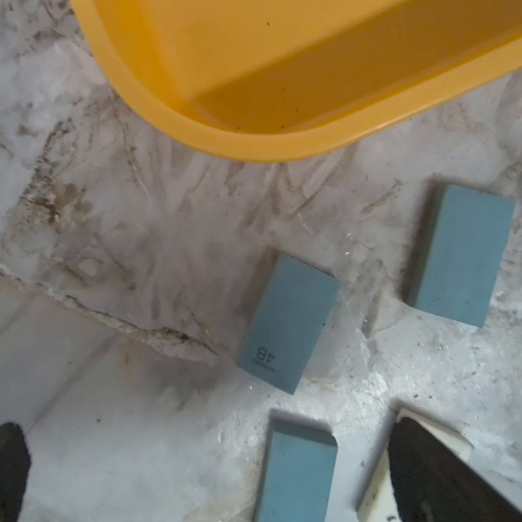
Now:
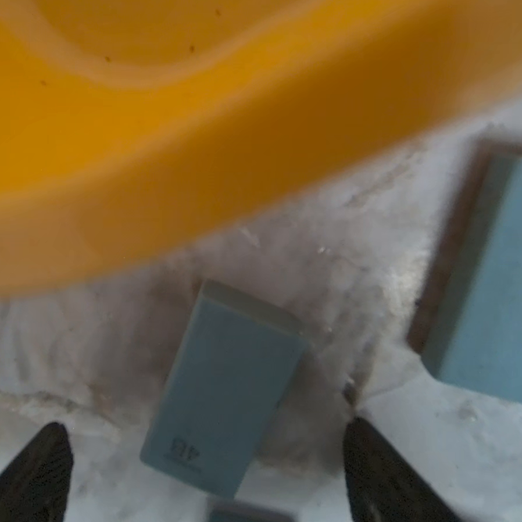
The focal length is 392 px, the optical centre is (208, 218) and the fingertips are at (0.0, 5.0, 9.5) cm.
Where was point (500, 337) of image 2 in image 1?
[447, 281]
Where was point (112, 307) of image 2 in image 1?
[221, 268]
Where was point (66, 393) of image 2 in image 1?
[182, 328]
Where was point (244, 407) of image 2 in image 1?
[304, 325]
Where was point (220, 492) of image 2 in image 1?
[286, 386]
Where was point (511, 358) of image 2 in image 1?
[454, 294]
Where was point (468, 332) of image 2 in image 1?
[430, 278]
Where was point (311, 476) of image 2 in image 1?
[342, 391]
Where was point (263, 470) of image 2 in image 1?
[310, 386]
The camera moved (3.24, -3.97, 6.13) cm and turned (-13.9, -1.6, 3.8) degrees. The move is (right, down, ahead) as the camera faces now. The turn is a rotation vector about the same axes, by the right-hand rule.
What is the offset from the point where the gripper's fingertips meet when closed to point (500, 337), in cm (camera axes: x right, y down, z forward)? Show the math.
Same point in image 1: (447, 281)
Lens distortion: small
Corrected for the turn = (447, 281) rotated by (13.9, 1.6, -3.8) degrees = (462, 169)
Parallax in y = 169 − 337 = -168 px
Pixels from centre = 169 − 218 = -49 px
Depth = (focal length × move down − pixels from centre × move ahead) ÷ parallax = (392 × (-3.97) − (-49) × 6.13) ÷ (-168) = (-1556.24 − (-300.37)) ÷ (-168) = -1255.87 ÷ (-168) = 7.5 cm
Right of the camera ≈ 5.6 cm
Down from the camera ≈ 2.1 cm
Offset = (right, down, depth) − fingertips = (5.6, 2.1, 7.5) − (0.0, 5.0, 9.5) = (5.6, -2.9, -2.0) cm
Between the fingers? no
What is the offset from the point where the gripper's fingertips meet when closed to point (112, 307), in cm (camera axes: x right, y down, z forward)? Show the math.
Same point in image 1: (221, 268)
Lens distortion: small
Corrected for the turn = (221, 268) rotated by (13.9, 1.6, -3.8) degrees = (232, 171)
Parallax in y = 171 − 307 = -136 px
Pixels from centre = 171 − 218 = -47 px
Depth = (focal length × move down − pixels from centre × move ahead) ÷ parallax = (392 × (-3.97) − (-47) × 6.13) ÷ (-136) = (-1556.24 − (-288.11)) ÷ (-136) = -1268.13 ÷ (-136) = 9.3 cm
Right of the camera = (x − centre x) × depth ÷ focal length = (112 − 208) × 9.3 ÷ 392 = -2.3 cm
Down from the camera = (y − centre y) × depth ÷ focal length = (307 − 218) × 9.3 ÷ 392 = 2.1 cm
Offset = (right, down, depth) − fingertips = (-2.3, 2.1, 9.3) − (0.0, 5.0, 9.5) = (-2.3, -2.9, -0.2) cm
Between the fingers? no
